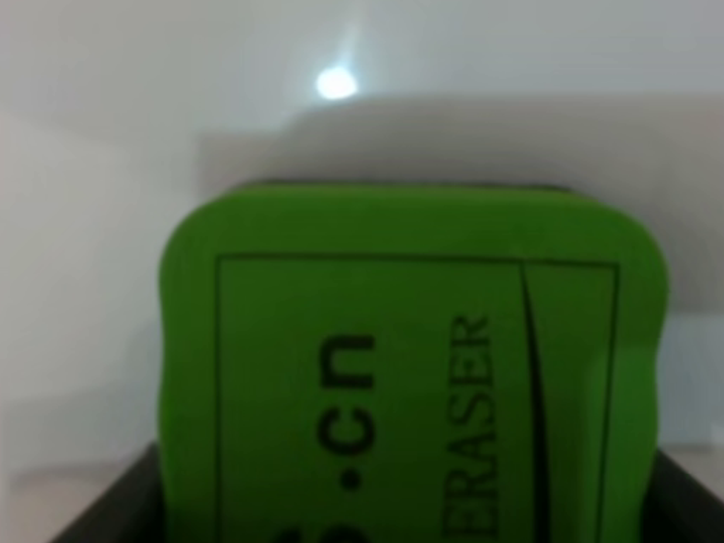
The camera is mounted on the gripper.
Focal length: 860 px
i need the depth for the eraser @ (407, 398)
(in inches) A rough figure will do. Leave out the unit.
4

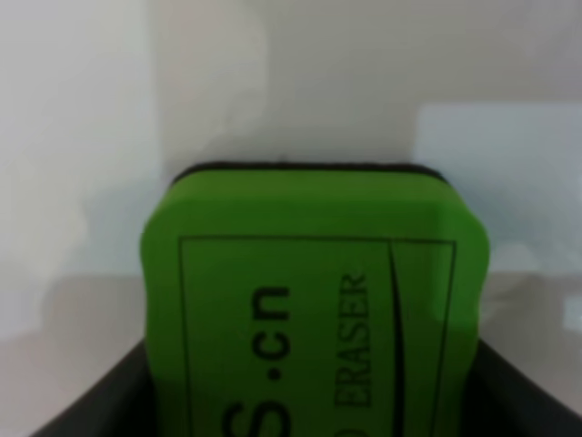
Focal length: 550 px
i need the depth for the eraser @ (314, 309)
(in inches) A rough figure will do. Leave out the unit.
4

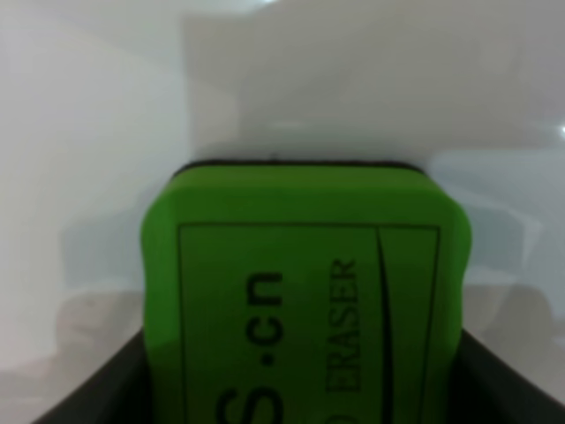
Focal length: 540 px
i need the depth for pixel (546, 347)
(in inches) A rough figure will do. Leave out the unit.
5

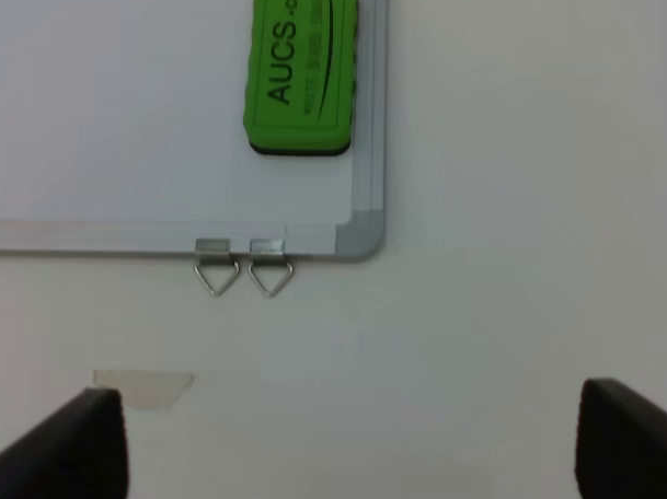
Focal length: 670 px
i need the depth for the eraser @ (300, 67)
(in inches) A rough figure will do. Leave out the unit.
15

